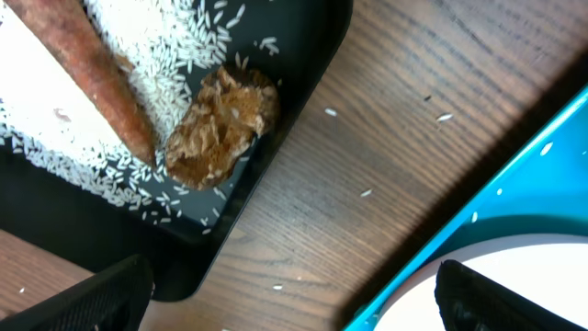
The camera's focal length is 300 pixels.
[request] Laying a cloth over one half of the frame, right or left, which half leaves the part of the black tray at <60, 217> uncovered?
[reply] right
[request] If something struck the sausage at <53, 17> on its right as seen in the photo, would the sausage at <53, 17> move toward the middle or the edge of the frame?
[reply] the edge
